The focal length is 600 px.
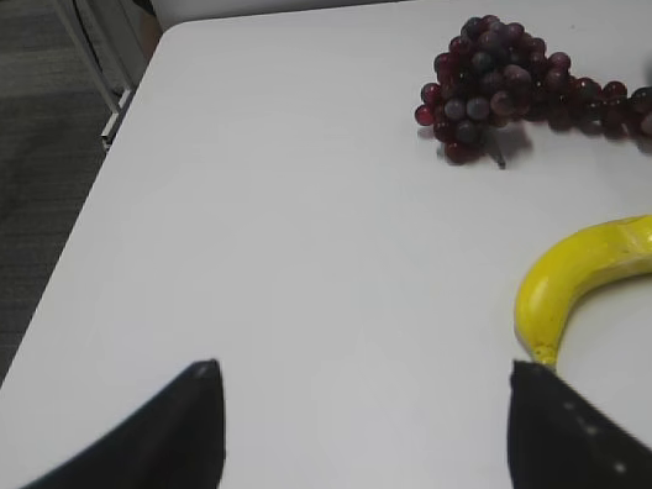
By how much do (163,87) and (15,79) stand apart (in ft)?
4.551

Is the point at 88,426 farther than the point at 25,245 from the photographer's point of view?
No

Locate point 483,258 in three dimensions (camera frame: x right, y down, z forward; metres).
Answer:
(0.107, 0.010, 0.406)

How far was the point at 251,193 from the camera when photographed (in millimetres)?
472

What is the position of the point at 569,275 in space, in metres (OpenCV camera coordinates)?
(0.143, 0.019, 0.351)

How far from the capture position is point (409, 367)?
14.18 inches

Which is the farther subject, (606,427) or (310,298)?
(310,298)

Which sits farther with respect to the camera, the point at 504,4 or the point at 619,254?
the point at 504,4

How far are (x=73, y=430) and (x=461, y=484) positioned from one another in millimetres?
221

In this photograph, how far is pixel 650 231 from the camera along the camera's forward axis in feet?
1.174

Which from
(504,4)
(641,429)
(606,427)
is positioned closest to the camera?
(606,427)

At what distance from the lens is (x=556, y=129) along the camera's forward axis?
47.6cm

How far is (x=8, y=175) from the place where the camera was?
4.823 ft

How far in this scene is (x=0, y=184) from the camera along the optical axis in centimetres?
145.3

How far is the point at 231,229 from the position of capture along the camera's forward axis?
450 mm

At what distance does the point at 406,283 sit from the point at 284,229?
10.2 cm

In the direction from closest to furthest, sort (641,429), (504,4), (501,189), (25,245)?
(641,429)
(501,189)
(504,4)
(25,245)

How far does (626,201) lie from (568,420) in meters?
0.381

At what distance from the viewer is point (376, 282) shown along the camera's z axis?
1.325 ft

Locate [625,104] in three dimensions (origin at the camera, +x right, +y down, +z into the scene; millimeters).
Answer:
(223, -104, 444)

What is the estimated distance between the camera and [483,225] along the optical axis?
424 mm

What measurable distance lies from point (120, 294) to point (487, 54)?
31.0cm

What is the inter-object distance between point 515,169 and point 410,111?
10.8 centimetres
